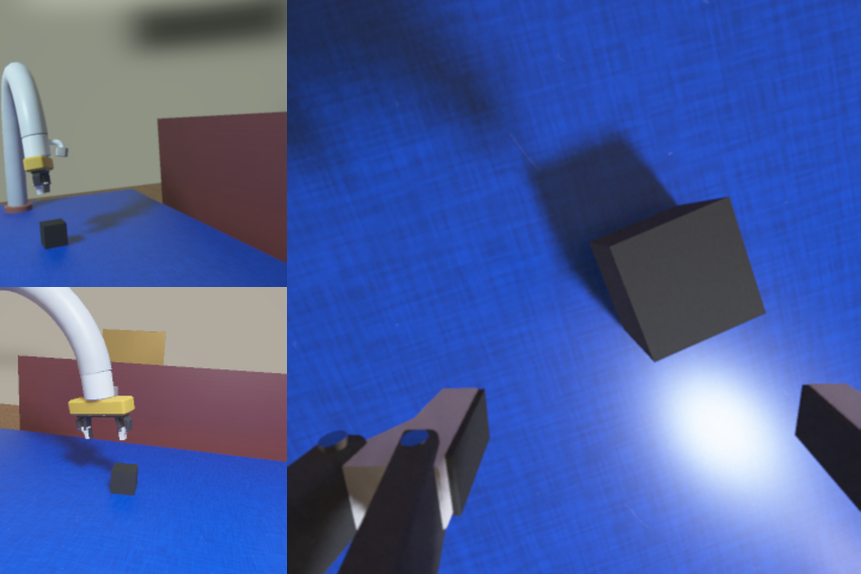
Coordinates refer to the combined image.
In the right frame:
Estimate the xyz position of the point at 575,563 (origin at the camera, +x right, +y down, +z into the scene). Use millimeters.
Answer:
(1, 171, 228)

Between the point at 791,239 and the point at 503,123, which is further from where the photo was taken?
the point at 791,239

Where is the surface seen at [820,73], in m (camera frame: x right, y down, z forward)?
(0.133, -0.115, 0.199)

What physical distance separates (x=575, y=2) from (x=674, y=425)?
0.23 metres

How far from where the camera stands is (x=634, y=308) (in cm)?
15.1

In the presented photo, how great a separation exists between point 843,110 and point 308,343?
31.2 centimetres

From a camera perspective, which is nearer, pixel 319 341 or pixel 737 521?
pixel 319 341

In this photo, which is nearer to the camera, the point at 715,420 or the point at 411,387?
the point at 411,387

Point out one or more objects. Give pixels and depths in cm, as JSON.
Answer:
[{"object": "cube", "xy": [680, 276], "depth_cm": 15.2}]

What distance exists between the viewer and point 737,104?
0.643 feet

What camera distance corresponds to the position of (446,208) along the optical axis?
187 millimetres

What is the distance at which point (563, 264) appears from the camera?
19.9 centimetres

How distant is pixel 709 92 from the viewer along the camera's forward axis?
0.19 meters

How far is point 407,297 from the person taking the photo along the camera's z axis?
0.19 metres

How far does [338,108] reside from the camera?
0.574 ft

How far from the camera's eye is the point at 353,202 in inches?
7.16

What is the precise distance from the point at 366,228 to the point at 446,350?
0.07 m

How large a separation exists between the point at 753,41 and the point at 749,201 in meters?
0.08
